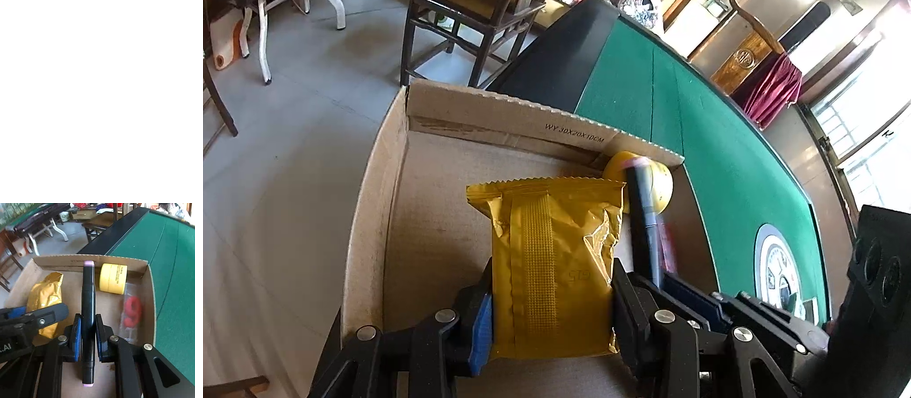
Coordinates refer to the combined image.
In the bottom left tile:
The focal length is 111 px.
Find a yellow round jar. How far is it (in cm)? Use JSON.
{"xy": [113, 278], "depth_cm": 13.8}
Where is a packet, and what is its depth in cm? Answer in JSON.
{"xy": [46, 299], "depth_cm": 11.7}
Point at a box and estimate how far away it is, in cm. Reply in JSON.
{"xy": [150, 288], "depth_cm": 12.8}
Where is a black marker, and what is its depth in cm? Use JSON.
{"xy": [88, 302], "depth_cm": 11.3}
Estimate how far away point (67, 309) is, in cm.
12.0
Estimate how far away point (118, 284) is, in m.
0.139
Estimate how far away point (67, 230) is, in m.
2.059
